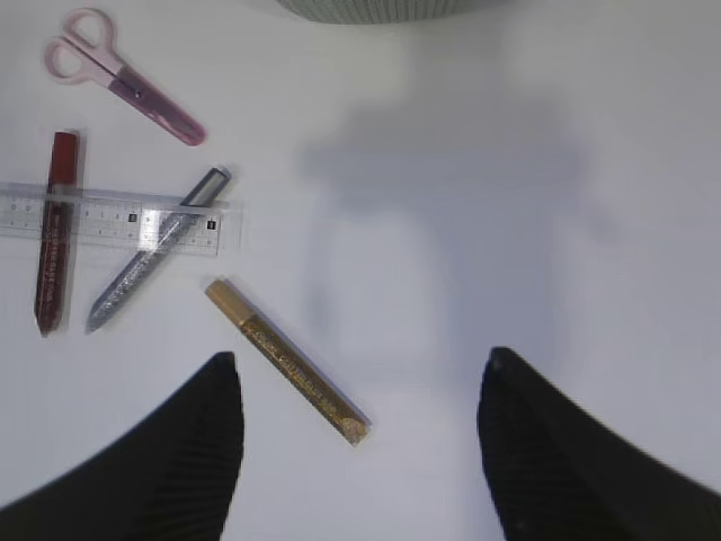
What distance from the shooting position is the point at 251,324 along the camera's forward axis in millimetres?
334

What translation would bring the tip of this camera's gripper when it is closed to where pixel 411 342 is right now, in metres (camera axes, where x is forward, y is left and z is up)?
(0.213, -0.031, -0.031)

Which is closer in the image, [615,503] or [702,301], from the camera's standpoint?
[615,503]

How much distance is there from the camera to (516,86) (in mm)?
332

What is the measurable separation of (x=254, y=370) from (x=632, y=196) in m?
0.248

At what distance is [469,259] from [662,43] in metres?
0.167

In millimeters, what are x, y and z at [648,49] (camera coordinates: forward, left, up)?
(324, -166, 116)

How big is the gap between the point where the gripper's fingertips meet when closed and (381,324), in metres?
0.216

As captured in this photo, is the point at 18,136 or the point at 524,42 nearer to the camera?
the point at 524,42

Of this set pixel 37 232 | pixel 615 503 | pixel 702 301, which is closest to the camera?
pixel 615 503

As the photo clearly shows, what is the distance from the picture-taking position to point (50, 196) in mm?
350

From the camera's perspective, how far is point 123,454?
8.0 cm

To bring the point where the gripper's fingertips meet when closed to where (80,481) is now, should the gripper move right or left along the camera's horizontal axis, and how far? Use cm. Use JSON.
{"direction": "left", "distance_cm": 3.6}

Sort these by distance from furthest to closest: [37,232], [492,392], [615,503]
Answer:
[37,232] > [492,392] > [615,503]

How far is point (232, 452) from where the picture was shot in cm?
11.0

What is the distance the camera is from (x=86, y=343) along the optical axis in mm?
358

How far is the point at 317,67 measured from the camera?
1.139ft

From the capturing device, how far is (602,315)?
32.1cm

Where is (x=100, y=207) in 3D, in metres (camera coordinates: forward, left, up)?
(0.347, 0.163, 0.026)

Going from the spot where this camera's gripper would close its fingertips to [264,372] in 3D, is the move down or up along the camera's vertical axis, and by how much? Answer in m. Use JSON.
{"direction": "down", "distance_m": 0.051}

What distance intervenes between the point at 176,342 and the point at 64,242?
96mm

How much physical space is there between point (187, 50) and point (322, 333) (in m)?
0.201

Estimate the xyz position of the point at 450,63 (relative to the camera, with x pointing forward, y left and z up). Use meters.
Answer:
(0.337, -0.053, 0.113)

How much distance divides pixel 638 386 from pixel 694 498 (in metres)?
0.281

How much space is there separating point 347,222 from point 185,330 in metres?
0.124

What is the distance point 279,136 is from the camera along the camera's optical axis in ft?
1.143
